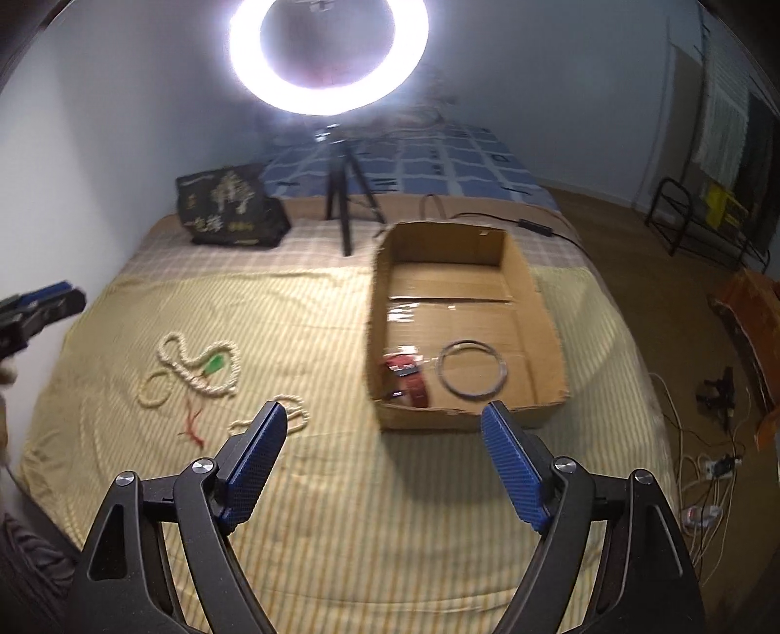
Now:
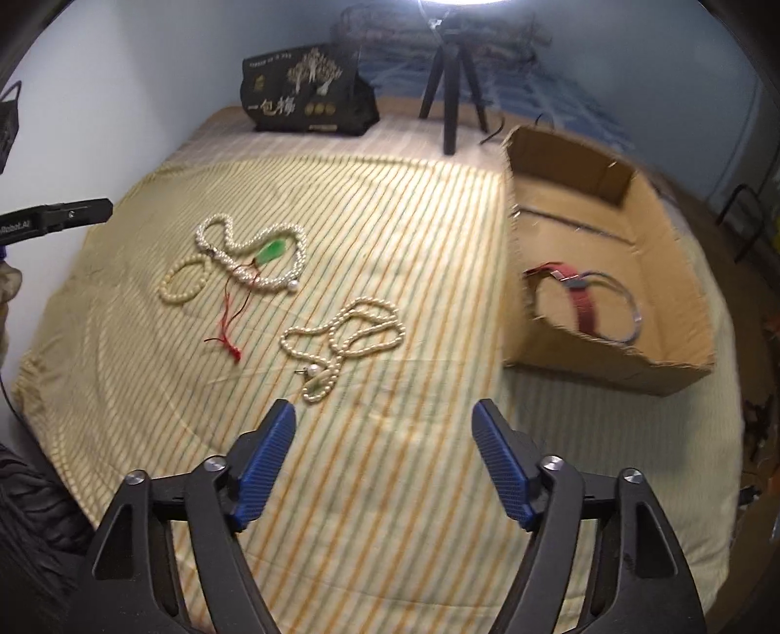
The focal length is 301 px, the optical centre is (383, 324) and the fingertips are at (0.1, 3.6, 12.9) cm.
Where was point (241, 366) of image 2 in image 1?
[205, 450]
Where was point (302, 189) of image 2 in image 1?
[232, 307]
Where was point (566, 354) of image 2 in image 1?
[412, 421]
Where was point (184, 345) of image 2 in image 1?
[163, 438]
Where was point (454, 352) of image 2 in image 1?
[343, 426]
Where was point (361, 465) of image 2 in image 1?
[290, 508]
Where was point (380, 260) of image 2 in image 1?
[290, 364]
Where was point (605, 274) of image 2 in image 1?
[470, 340]
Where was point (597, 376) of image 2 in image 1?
[453, 429]
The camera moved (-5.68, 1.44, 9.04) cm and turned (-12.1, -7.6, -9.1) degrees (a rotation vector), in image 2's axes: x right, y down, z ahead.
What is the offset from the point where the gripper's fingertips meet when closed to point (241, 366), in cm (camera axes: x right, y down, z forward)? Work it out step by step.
Match in image 1: (205, 450)
Lens distortion: too large to triangulate
Depth by eye ≈ 19.7 cm
Right of the camera ≈ -10.2 cm
Down from the camera ≈ 3.0 cm
From the fingertips = (right, down, depth) - fingertips = (-10.2, 3.0, 19.7) - (0.1, 3.6, 12.9) = (-10.3, -0.6, 6.8) cm
Between the fingers? no
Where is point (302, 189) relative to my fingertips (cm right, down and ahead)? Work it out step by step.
Match in image 1: (232, 307)
Lens distortion: too large to triangulate
Depth by eye ≈ 29.7 cm
Right of the camera ≈ -9.0 cm
Down from the camera ≈ -14.7 cm
From the fingertips = (right, down, depth) - fingertips = (-9.0, -14.7, 29.7) - (0.1, 3.6, 12.9) = (-9.1, -18.3, 16.8) cm
Between the fingers? no
